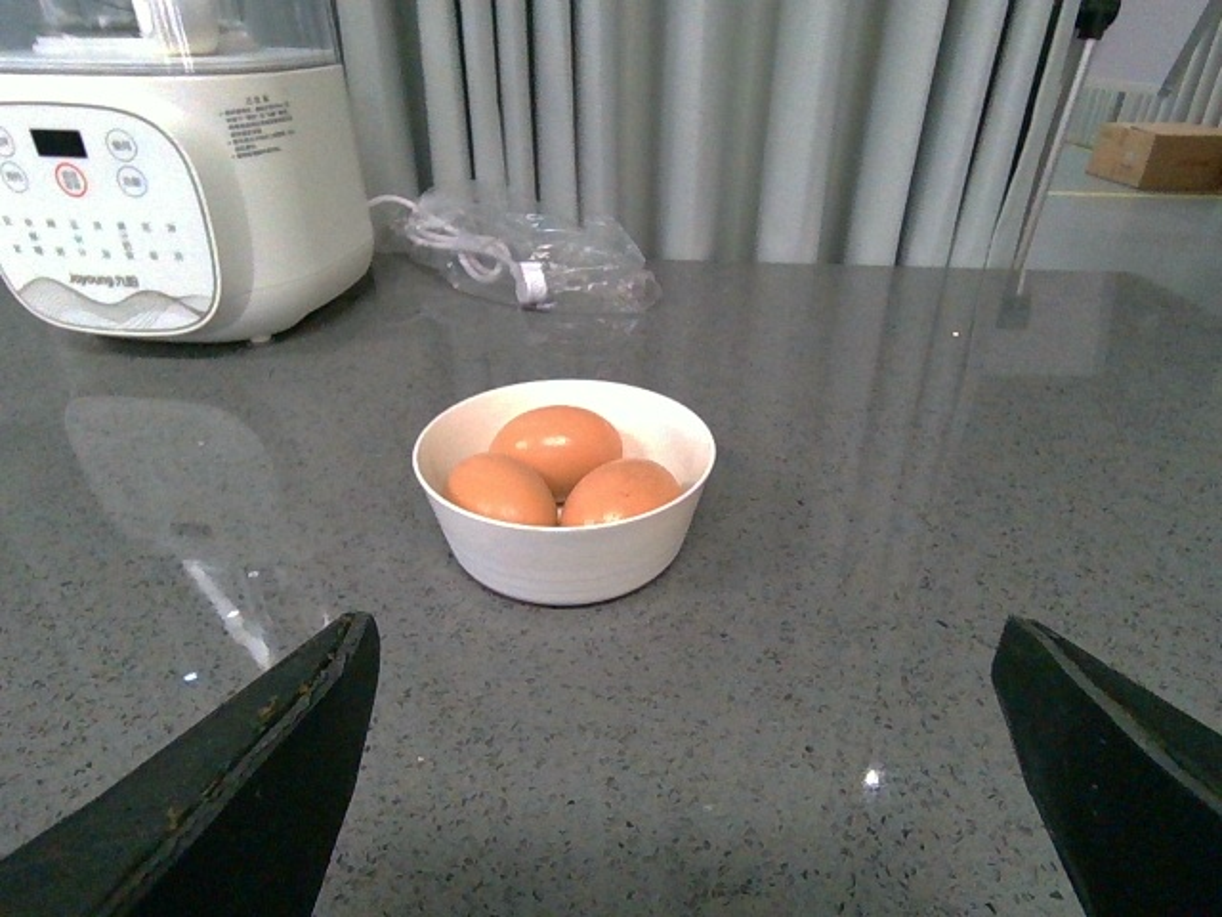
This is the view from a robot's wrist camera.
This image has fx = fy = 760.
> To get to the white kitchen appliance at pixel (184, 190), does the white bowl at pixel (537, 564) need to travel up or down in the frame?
up
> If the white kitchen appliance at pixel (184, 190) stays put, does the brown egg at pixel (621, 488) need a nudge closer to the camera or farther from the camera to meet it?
farther
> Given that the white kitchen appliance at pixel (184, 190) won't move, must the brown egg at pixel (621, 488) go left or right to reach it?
left
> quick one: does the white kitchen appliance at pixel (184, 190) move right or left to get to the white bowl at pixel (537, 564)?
right
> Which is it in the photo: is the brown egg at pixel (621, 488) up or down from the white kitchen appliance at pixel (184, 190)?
down
